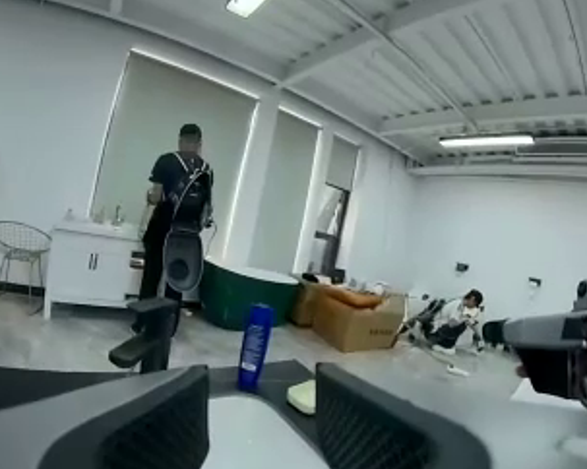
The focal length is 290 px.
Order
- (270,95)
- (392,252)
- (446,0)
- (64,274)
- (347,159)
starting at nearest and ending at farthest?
(446,0) → (64,274) → (270,95) → (347,159) → (392,252)

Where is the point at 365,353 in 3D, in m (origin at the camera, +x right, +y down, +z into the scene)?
(0.790, 1.303, 3.054)

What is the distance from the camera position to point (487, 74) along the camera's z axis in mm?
2504

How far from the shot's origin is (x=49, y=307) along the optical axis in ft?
6.24

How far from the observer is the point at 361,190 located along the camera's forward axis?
4671mm

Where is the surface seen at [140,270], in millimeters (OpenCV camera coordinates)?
(-1315, 317, 2323)

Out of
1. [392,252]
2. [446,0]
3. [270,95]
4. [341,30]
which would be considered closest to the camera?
[446,0]

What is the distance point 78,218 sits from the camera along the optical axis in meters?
2.34

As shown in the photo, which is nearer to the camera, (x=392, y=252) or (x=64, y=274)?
(x=64, y=274)

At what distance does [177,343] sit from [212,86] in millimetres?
2787

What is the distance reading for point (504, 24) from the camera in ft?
5.75

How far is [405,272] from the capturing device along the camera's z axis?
5.49 meters

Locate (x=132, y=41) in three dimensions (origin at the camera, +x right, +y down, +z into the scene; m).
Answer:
(-1.647, -2.010, 2.437)

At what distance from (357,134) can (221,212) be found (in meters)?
2.54

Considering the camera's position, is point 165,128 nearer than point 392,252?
Yes

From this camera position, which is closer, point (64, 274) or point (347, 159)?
point (64, 274)

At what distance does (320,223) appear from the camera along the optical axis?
4.57 meters

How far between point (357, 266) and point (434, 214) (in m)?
1.84

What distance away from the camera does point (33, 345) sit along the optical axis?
150.3 centimetres

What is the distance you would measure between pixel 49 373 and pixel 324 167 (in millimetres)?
4066

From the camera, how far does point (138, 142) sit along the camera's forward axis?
8.872ft

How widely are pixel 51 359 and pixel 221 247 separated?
2.26m

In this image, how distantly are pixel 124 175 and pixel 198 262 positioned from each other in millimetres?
1393
